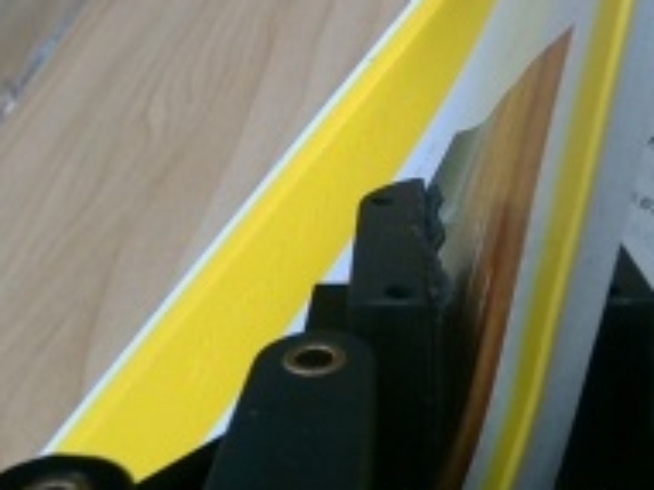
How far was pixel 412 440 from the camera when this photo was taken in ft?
0.273

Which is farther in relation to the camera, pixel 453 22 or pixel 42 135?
pixel 42 135

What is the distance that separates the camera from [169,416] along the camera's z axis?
0.182 metres

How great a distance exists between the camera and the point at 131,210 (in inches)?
8.79

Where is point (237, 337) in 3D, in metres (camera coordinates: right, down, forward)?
(-0.021, 0.023, 0.185)

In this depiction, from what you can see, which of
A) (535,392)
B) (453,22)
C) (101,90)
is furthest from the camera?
(101,90)

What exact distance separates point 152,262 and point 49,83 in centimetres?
9.4

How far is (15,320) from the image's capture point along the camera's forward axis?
0.222 m

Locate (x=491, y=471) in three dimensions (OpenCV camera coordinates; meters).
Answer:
(0.018, 0.024, 0.077)

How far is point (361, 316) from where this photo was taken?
0.275ft

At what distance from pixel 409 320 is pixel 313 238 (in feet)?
0.356

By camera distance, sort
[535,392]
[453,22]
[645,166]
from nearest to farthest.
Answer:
1. [535,392]
2. [645,166]
3. [453,22]

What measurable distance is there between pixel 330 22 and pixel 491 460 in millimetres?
175

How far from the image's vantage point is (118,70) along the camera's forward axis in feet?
0.839

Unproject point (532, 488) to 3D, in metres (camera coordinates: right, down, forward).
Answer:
(0.022, 0.026, 0.076)

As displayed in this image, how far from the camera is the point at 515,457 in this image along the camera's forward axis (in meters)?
0.075

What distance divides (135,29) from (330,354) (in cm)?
21.3

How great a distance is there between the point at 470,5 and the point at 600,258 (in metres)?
0.146

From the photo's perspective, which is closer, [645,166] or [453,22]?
[645,166]

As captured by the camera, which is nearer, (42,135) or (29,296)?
(29,296)

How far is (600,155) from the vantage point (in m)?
0.074

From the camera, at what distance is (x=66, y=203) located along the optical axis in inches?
9.29
